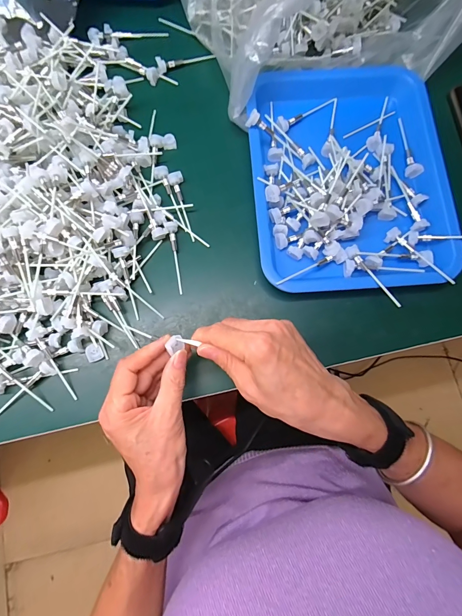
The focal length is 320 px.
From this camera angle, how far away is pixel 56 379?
1.112ft

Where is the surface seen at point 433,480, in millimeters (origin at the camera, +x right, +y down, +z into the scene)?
(171, 146, 279)

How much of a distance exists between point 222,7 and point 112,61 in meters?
0.162

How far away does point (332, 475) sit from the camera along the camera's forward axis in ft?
1.316

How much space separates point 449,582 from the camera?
20.2 cm

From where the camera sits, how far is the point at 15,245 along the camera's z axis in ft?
1.036

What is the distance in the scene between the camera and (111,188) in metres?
0.359

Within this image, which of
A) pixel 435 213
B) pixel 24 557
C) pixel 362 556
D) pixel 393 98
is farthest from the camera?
pixel 24 557

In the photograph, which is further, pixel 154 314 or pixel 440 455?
pixel 154 314

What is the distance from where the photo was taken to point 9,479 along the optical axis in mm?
1001

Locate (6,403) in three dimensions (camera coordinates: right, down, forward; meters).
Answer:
(-0.241, 0.102, 0.333)

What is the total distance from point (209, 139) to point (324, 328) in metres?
0.283

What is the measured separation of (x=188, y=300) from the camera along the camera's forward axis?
0.364 meters

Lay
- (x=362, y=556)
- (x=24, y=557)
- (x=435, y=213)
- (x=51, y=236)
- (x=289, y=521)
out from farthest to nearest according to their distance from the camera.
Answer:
(x=24, y=557), (x=435, y=213), (x=51, y=236), (x=289, y=521), (x=362, y=556)

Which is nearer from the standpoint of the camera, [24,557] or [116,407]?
[116,407]

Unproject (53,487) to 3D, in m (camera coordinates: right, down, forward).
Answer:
(-0.588, 0.590, 1.038)

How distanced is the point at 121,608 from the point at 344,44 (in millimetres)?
658

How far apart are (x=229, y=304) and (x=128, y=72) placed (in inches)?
14.11

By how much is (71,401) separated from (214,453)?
316 millimetres

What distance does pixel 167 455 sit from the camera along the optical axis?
25.5 centimetres

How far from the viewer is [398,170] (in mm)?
408

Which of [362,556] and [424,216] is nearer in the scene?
[362,556]

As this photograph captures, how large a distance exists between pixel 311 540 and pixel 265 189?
0.331 m
